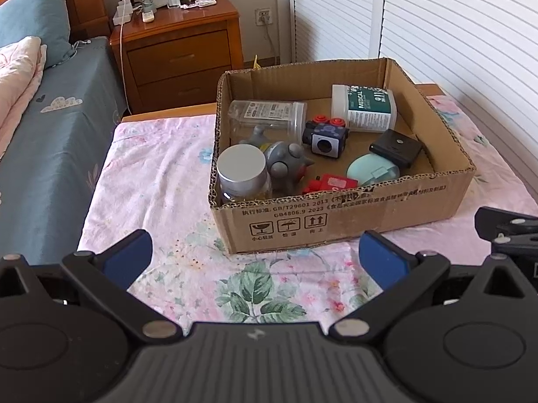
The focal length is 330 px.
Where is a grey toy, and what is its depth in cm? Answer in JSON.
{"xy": [286, 159], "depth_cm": 33.2}
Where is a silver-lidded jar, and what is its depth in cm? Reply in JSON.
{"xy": [243, 170], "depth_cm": 25.6}
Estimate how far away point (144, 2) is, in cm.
116.0
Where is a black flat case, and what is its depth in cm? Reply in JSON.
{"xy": [396, 148], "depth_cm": 34.0}
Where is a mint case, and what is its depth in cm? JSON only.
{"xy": [371, 169], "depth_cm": 32.9}
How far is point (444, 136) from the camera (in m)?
0.316
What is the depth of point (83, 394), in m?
0.037
